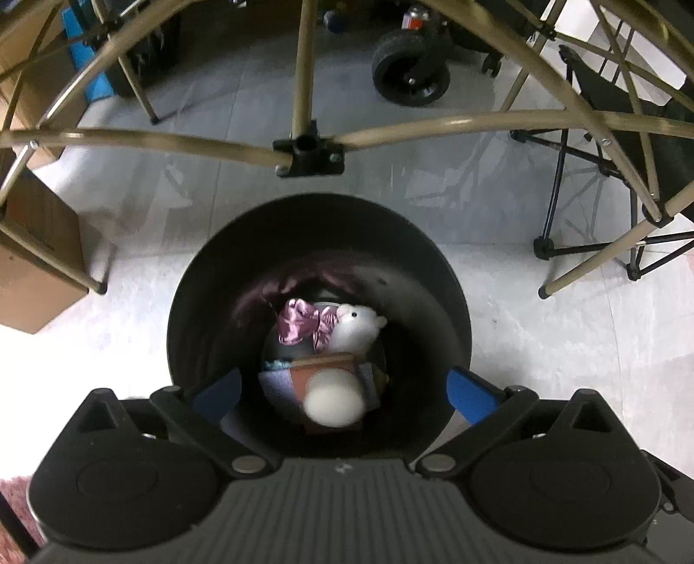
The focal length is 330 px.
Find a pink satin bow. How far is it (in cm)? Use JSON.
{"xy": [299, 320], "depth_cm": 43.3}
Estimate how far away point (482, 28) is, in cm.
9.9
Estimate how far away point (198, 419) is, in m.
0.074
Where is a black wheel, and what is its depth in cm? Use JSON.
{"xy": [401, 47], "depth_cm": 50.3}
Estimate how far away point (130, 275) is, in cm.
49.8
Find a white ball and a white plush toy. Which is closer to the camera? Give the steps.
White ball: pixel (333, 402), depth ≈ 30.8 cm
White plush toy: pixel (358, 328), depth ≈ 41.5 cm
Comparison: 30.8 < 41.5
Answer: white ball
